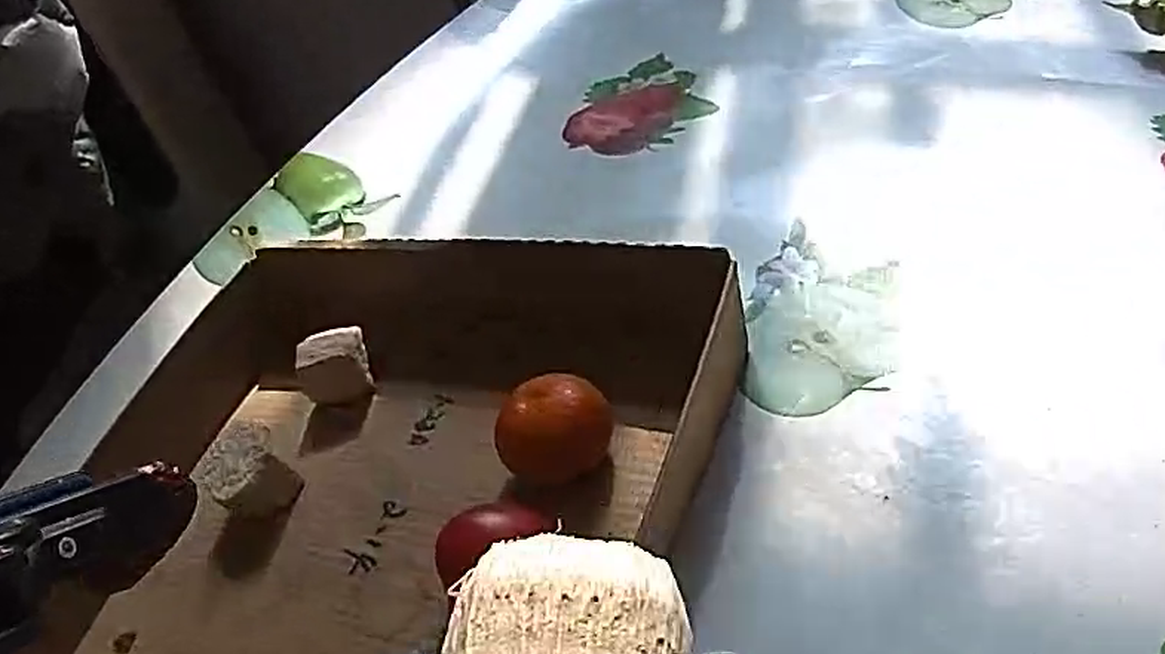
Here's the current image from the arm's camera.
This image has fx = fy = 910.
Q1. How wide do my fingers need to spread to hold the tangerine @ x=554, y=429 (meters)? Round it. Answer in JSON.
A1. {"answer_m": 0.03}

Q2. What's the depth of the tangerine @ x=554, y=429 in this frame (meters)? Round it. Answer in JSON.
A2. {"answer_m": 0.25}

